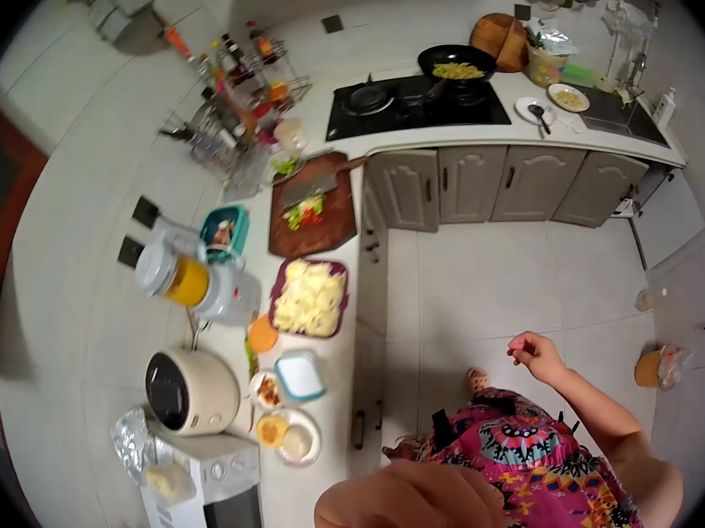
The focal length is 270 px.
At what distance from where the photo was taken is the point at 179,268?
0.56m

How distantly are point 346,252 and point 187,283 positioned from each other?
0.44 m

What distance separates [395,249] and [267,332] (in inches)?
37.60

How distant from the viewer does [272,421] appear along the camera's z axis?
0.61 m

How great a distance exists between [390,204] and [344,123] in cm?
44.3

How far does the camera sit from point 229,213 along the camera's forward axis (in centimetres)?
97.3

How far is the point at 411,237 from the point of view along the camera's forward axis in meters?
1.51

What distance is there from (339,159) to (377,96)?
0.39m

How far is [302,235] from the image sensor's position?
81.6 cm

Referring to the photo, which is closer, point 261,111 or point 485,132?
point 485,132

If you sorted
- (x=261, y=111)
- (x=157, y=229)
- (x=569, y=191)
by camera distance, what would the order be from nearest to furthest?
(x=157, y=229)
(x=261, y=111)
(x=569, y=191)

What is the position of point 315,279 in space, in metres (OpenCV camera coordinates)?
(-0.096, 0.041, 0.703)

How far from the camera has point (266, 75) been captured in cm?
111.1

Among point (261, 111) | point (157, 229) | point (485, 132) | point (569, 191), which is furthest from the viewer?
point (569, 191)

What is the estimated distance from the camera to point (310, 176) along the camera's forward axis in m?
0.91

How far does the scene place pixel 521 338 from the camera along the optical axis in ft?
1.28

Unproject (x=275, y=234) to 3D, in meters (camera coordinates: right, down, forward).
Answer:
(-0.253, -0.097, 0.862)

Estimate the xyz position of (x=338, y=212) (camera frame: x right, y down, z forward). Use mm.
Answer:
(-42, -155, 811)

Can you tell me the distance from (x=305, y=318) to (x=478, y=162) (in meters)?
0.91

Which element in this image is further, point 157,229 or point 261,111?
point 261,111

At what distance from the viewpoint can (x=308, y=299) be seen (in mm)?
664

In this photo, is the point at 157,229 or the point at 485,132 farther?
the point at 485,132

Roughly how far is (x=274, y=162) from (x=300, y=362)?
2.536ft
